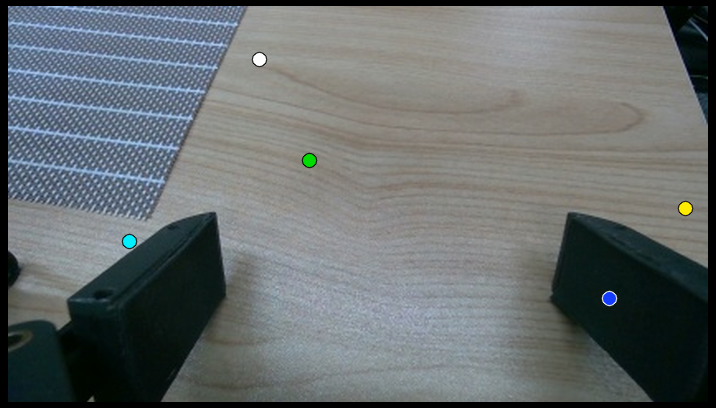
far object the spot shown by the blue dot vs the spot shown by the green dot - the spot shown by the green dot
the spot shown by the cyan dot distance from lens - 10.4 cm
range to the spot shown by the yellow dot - 10.9 cm
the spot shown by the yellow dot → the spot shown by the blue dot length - 6.5 cm
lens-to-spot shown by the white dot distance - 13.8 cm
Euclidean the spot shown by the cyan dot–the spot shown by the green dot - 5.8 cm
